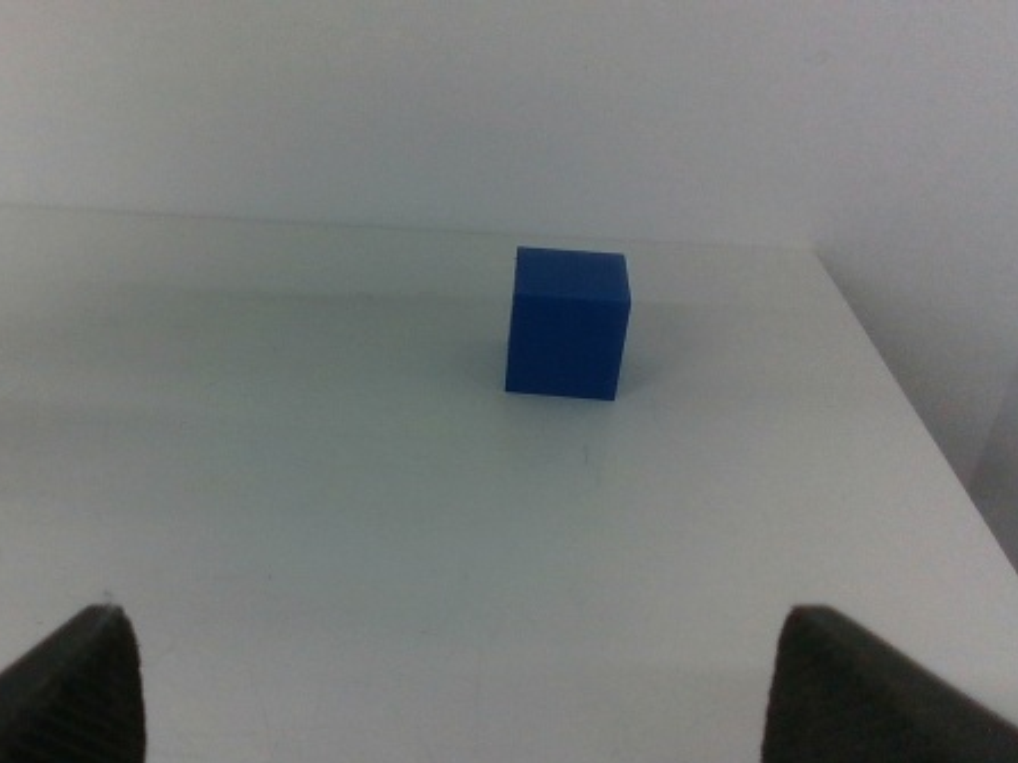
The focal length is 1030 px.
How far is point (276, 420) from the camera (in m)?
0.46
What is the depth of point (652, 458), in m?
0.44
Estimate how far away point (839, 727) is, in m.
0.10
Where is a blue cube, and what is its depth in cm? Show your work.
Pixel: (570, 288)
Opposite edges: (563, 394), (575, 251)
Size in the image = sqrt((575 - 563)^2 + (394 - 251)^2) = 144 px
Real size ≈ 6.6 cm
Depth = focal length * real size / size in the image = 1030 * 6.6 / 144 = 47.2 cm
